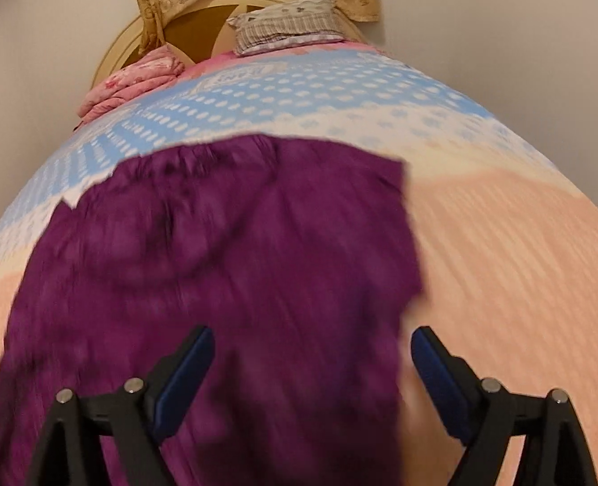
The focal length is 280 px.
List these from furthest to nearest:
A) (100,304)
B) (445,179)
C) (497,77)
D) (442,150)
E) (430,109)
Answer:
(497,77)
(430,109)
(442,150)
(445,179)
(100,304)

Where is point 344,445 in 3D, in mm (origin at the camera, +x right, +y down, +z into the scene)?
(21, 99, 107)

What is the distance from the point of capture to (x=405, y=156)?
0.292 m

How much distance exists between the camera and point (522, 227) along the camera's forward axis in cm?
19.0

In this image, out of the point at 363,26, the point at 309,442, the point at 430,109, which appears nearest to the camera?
the point at 309,442

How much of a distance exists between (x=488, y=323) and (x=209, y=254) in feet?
0.661

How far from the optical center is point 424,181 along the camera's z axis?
25.6 centimetres

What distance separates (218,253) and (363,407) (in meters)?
0.141

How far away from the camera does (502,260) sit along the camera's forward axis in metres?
0.173

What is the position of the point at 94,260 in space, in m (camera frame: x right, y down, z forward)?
(-0.195, 0.014, 0.209)

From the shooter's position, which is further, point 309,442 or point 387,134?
point 387,134

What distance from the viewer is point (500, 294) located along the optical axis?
0.154 m

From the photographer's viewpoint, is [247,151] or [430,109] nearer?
[247,151]

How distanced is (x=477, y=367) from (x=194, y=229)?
225mm

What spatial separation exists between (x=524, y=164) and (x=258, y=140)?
0.356m

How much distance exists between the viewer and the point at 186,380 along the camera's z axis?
7.8cm

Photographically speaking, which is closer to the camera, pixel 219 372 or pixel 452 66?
pixel 219 372

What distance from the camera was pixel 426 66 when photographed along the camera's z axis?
1426mm

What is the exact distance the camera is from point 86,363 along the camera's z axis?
0.139 m

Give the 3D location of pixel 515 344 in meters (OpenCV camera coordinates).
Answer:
(0.138, 0.064, 0.126)

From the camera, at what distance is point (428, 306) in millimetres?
164

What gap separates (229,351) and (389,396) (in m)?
0.092

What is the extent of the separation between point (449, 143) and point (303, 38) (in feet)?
3.951
